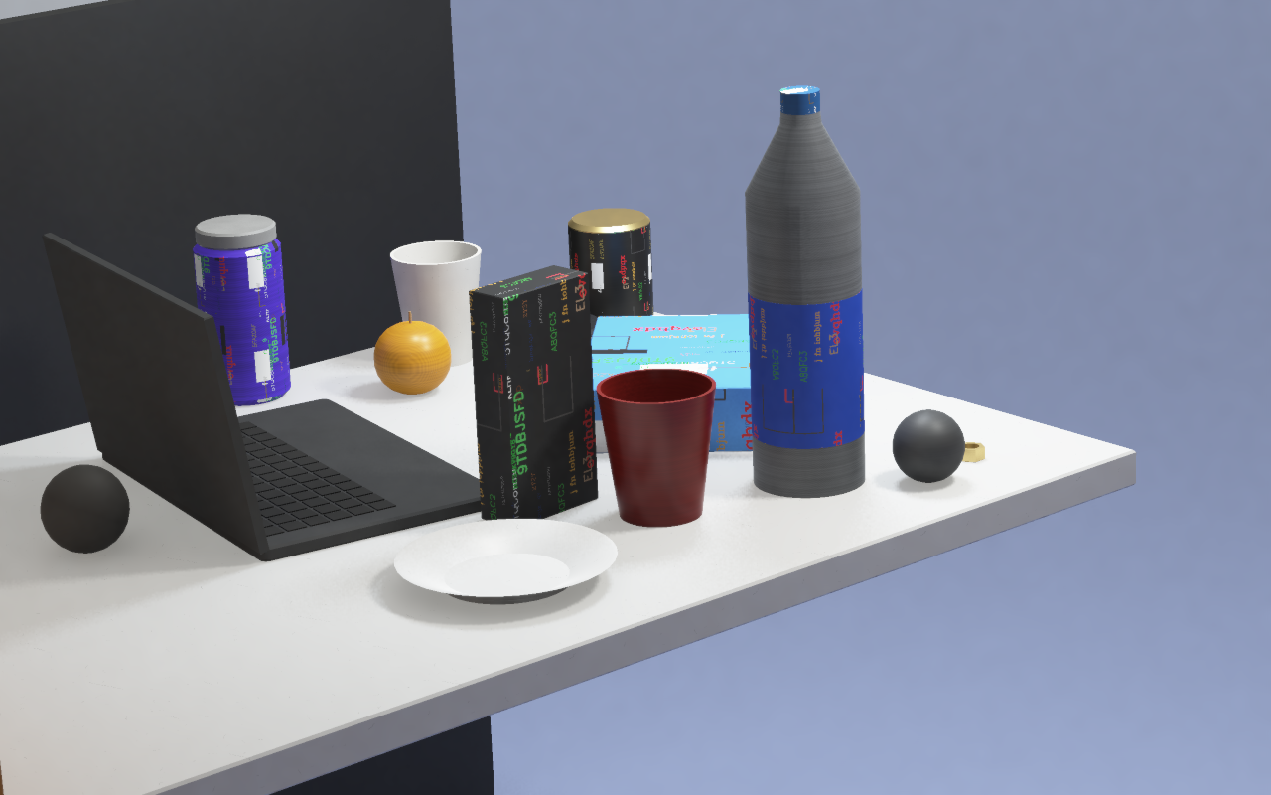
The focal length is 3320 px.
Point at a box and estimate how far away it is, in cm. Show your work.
Position in the image: (534, 394)
Edges: (528, 273), (539, 518)
Apparent size = sqrt((539 - 528)^2 + (518 - 273)^2) = 245 px
Physical size ≈ 18.7 cm
Depth = focal length * physical size / apparent size = 3320 * 18.7 / 245 = 253.4 cm
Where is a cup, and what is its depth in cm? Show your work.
Position in the image: (657, 442)
Edges: (655, 368), (655, 527)
Apparent size = 527 - 368 = 159 px
Physical size ≈ 12.8 cm
Depth = focal length * physical size / apparent size = 3320 * 12.8 / 159 = 267.3 cm
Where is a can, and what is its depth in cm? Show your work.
Position in the image: (614, 259)
Edges: (608, 208), (612, 315)
Apparent size = sqrt((612 - 608)^2 + (315 - 208)^2) = 107 px
Physical size ≈ 9.8 cm
Depth = focal length * physical size / apparent size = 3320 * 9.8 / 107 = 304.1 cm
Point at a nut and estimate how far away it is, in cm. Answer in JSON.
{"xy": [974, 452], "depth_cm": 262.3}
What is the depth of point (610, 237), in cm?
293.7
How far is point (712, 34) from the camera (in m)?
7.483
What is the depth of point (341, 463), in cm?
264.7
